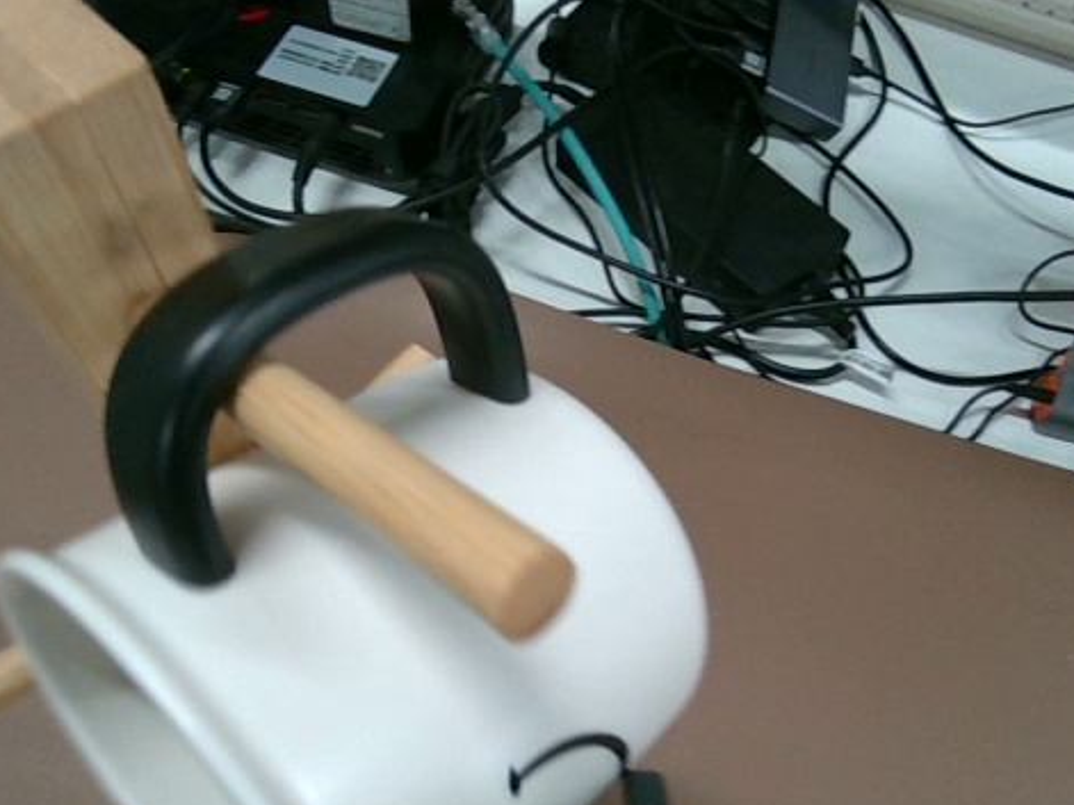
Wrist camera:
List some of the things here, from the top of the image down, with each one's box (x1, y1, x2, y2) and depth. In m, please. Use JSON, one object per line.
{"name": "black electronic device", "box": [570, 78, 848, 315], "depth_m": 0.521}
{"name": "black cable", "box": [292, 112, 344, 217], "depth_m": 0.525}

